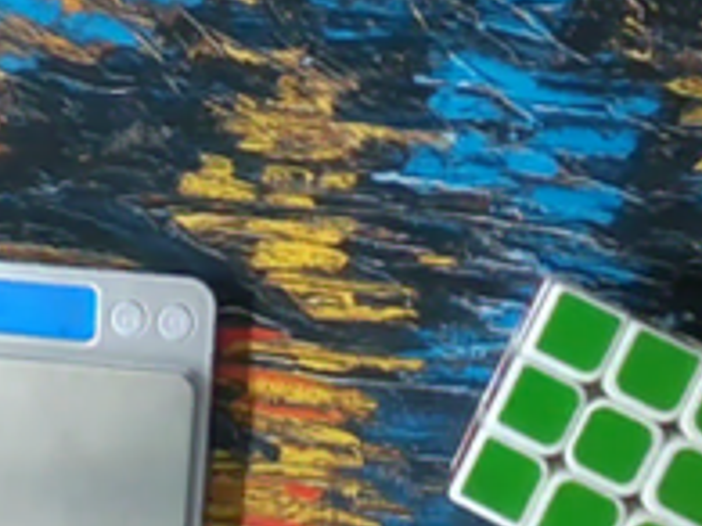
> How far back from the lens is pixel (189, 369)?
about 41.8 cm
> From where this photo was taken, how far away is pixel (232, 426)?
about 42.8 cm
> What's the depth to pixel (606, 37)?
about 41.6 cm
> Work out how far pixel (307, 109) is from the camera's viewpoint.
about 42.2 cm
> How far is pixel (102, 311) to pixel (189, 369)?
about 2.7 cm
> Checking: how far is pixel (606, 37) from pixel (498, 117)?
about 3.3 cm
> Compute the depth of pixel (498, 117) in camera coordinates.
about 41.9 cm
